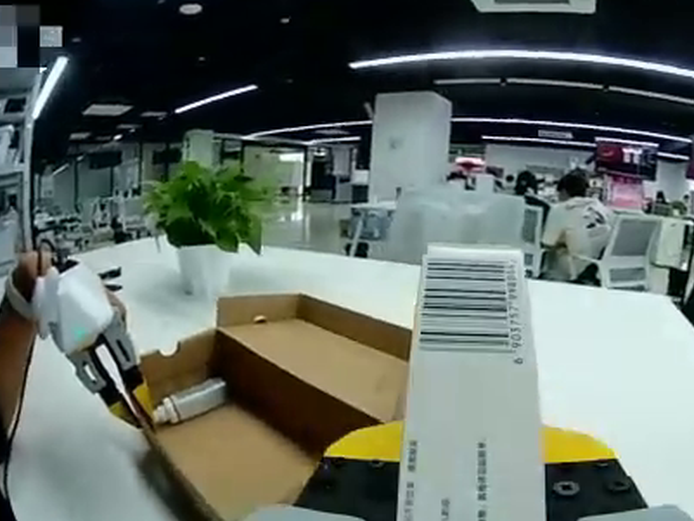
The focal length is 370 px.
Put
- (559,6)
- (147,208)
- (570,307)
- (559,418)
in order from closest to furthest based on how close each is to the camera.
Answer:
(559,418) < (570,307) < (147,208) < (559,6)

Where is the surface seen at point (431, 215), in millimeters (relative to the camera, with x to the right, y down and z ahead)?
(288, -155, 1223)

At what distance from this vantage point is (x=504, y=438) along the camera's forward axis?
61mm

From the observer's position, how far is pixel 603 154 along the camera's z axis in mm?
2677

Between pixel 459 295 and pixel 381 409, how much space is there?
0.241 m

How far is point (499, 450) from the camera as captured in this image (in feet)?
0.195

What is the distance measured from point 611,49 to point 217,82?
16.548ft

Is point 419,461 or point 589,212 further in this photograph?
point 589,212

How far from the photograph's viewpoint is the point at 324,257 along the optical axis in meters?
1.304

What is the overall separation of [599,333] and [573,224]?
6.233 feet

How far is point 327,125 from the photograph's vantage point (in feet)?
17.884

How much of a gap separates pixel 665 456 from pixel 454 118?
5.441 meters

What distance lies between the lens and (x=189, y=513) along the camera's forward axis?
26.4 cm

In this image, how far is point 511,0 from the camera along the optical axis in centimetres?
209.3

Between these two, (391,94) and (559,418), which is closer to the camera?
(559,418)

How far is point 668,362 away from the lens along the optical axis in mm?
428

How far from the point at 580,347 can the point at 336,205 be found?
17.470 ft

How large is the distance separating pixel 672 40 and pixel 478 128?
10.182 feet

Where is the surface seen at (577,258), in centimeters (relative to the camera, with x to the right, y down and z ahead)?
(151.9, -1.4, 208.9)

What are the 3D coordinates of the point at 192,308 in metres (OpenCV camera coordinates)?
(-0.370, 0.108, 0.804)

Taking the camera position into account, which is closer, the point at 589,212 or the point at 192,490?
the point at 192,490

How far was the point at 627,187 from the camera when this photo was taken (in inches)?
102.25

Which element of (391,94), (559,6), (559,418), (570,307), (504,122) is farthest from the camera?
(391,94)
